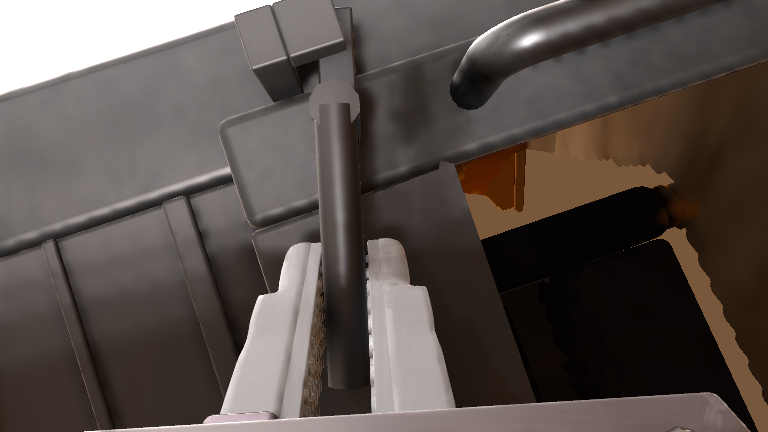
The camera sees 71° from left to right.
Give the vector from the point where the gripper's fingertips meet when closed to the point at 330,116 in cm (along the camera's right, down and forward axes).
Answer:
(-0.3, -4.3, -2.1)

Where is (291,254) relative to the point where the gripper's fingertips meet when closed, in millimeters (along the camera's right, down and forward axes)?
(-15, -6, -12)

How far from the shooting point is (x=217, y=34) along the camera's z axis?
201 millimetres

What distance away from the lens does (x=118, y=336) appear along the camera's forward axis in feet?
0.637

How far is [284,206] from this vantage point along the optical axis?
0.178m

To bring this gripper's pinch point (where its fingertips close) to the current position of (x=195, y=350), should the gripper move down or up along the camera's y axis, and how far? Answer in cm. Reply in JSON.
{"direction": "down", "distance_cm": 3.3}

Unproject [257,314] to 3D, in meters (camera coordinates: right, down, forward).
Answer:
(-0.029, 0.022, 0.122)

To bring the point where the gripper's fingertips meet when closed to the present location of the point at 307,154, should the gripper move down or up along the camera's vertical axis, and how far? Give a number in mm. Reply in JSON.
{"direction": "up", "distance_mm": 37}

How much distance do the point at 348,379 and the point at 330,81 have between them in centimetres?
7.9

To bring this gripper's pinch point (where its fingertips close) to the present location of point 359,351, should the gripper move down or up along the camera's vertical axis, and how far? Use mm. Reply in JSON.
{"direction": "down", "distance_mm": 19}

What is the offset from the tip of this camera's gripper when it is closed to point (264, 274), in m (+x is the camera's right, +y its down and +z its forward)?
(-0.028, 0.003, 0.015)

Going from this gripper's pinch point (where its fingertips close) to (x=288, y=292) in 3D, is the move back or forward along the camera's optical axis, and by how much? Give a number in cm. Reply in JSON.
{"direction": "back", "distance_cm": 3.3}

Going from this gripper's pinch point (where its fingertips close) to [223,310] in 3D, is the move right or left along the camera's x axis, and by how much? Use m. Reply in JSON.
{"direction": "left", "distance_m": 0.046}

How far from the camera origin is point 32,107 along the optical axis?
19.7 centimetres

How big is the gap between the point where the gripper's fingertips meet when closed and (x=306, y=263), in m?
0.021

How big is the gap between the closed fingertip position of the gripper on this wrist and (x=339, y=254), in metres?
0.023

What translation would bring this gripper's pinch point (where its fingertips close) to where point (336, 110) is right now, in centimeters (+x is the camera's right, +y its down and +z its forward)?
(-0.1, -4.4, -2.1)

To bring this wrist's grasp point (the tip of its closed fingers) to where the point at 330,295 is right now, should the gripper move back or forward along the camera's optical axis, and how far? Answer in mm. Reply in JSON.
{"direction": "back", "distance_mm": 22}
